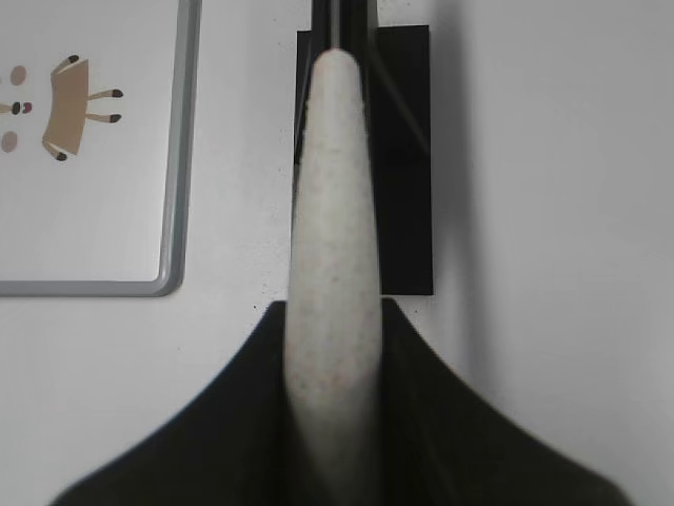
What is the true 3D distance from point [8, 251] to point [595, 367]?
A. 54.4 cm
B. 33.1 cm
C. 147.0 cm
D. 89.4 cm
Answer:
B
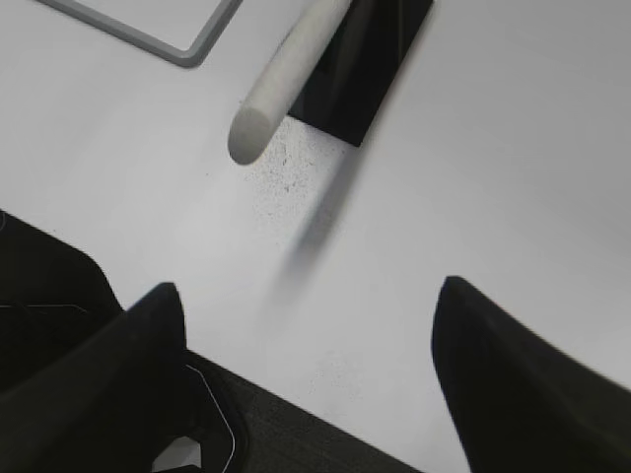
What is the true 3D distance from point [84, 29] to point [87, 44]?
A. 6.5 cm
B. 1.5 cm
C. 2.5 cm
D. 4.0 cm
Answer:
B
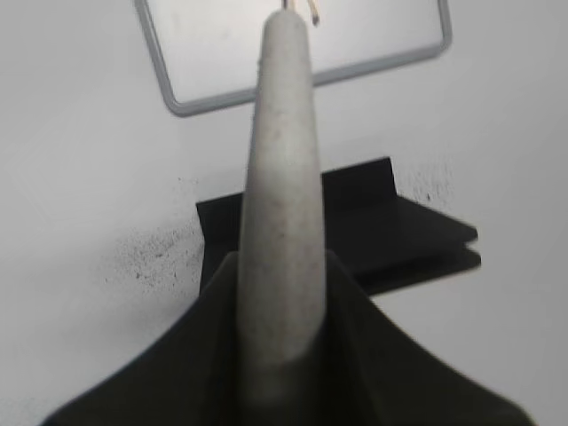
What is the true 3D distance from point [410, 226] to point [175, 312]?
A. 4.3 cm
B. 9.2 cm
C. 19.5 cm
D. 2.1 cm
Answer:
C
